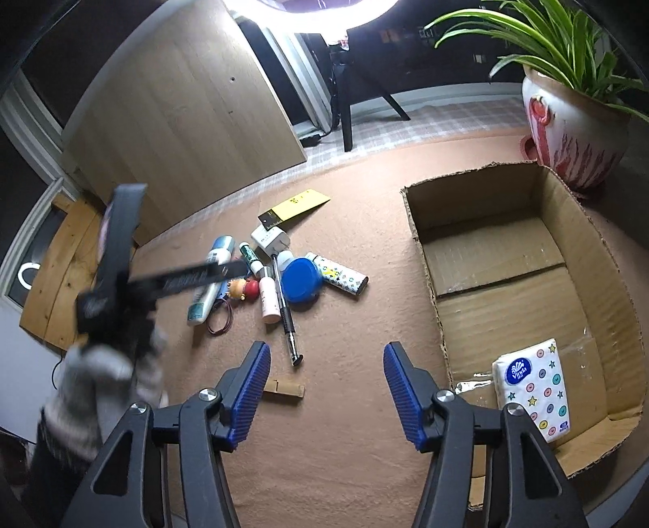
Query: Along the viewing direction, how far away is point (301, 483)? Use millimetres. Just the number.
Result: 176
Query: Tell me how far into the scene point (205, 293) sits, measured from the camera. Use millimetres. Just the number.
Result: 299
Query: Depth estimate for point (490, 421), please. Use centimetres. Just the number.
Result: 6.3
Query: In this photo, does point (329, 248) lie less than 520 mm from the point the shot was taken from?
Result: Yes
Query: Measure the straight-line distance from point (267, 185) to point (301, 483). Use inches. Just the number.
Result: 18.0
